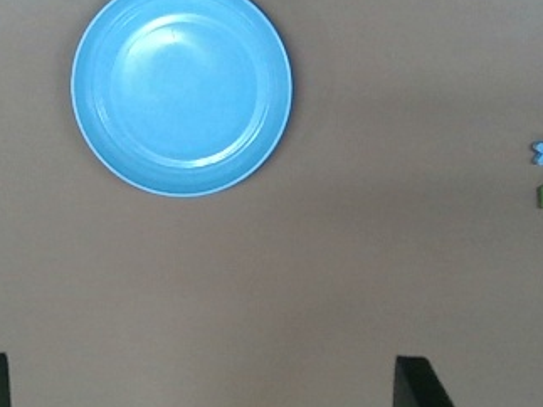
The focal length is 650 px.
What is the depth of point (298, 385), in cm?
67.7
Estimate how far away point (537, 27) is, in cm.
60.7
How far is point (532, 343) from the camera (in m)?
0.670
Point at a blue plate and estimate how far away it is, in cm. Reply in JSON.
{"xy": [182, 81], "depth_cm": 60.9}
